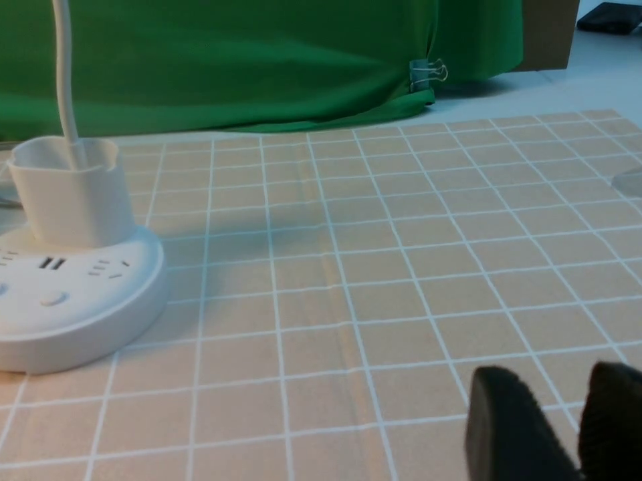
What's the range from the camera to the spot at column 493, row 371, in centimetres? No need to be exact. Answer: Depth: 10 cm.
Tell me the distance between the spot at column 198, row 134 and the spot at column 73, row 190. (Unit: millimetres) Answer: About 255 mm.
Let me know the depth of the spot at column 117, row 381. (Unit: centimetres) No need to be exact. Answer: Depth: 34 cm.
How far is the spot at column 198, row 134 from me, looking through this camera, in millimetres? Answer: About 611 mm from the camera.
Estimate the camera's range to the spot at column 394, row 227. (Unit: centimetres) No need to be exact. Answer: 47 cm from the camera.
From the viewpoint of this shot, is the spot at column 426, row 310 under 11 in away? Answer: no
